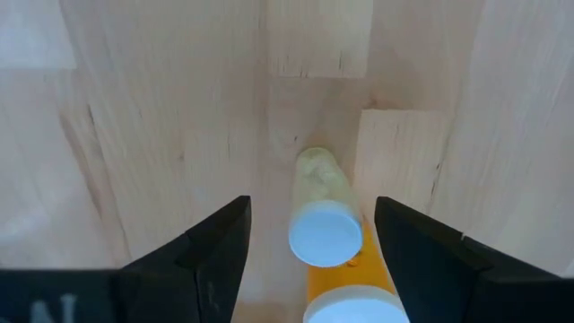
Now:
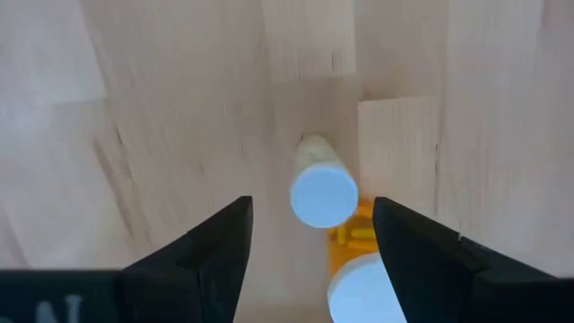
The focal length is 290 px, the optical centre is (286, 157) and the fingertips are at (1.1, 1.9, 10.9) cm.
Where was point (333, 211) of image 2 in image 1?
[333, 251]
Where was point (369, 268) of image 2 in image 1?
[360, 301]
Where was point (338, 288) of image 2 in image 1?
[321, 311]
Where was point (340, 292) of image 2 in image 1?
[323, 314]
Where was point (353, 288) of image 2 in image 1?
[341, 313]
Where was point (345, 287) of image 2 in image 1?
[330, 312]
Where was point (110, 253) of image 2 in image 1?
[78, 236]
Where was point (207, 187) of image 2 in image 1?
[188, 177]
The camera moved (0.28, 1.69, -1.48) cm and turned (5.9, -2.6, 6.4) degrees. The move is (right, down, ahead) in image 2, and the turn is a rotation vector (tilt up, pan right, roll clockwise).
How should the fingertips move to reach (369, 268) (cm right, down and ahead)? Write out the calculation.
Same point in image 1: (360, 301)
Lens distortion: small
With the camera's turn undone = (360, 301) rotated by (-5.9, 2.6, -6.4) degrees = (398, 332)
Shift in y = 332 − 268 = 64 px
Pixels from centre = 332 − 157 = 175 px
Depth = (focal length × move down − pixels from centre × move ahead) / shift = (290 × 1.69 − 175 × (-1.48)) / 64 = (490.1 − (-259)) / 64 = 749.1 / 64 = 11.7 cm
Right of the camera = (x − centre x) × depth / focal length = (369 − 286) × 11.7 / 290 = 3.3 cm
Down from the camera = (y − centre y) × depth / focal length = (268 − 157) × 11.7 / 290 = 4.5 cm
From the fingertips = (right, down, depth) − fingertips = (3.3, 4.5, 11.7) − (1.1, 1.9, 10.9) = (2.2, 2.6, 0.8) cm
Between the fingers? no
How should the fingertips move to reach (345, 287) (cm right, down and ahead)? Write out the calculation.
Same point in image 1: (330, 312)
Lens distortion: small
With the camera's turn undone = (330, 312) rotated by (-5.9, 2.6, -6.4) degrees = (367, 347)
Shift in y = 347 − 287 = 60 px
Pixels from centre = 347 − 157 = 190 px
Depth = (focal length × move down − pixels from centre × move ahead) / shift = (290 × 1.69 − 190 × (-1.48)) / 60 = (490.1 − (-281.2)) / 60 = 771.3 / 60 = 12.9 cm
Right of the camera = (x − centre x) × depth / focal length = (345 − 286) × 12.9 / 290 = 2.6 cm
Down from the camera = (y − centre y) × depth / focal length = (287 − 157) × 12.9 / 290 = 5.8 cm
From the fingertips = (right, down, depth) − fingertips = (2.6, 5.8, 12.9) − (1.1, 1.9, 10.9) = (1.5, 3.9, 2.0) cm
Between the fingers? no
